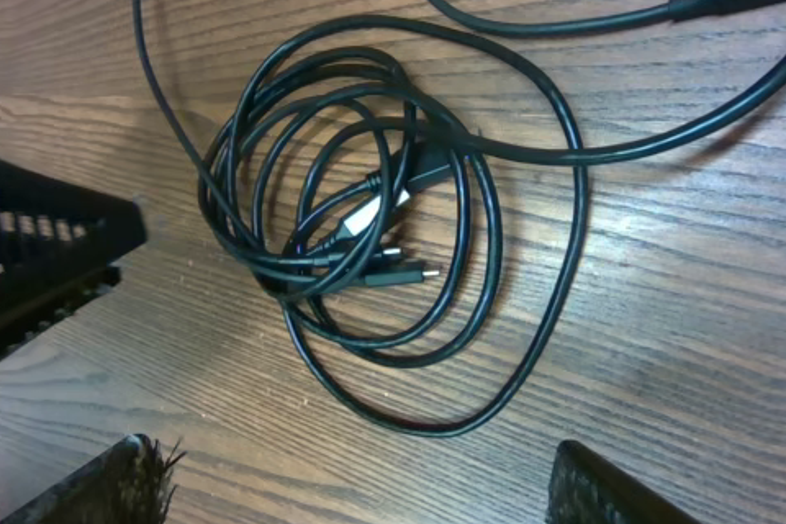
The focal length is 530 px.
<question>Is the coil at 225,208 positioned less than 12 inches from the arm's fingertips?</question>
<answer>Yes</answer>
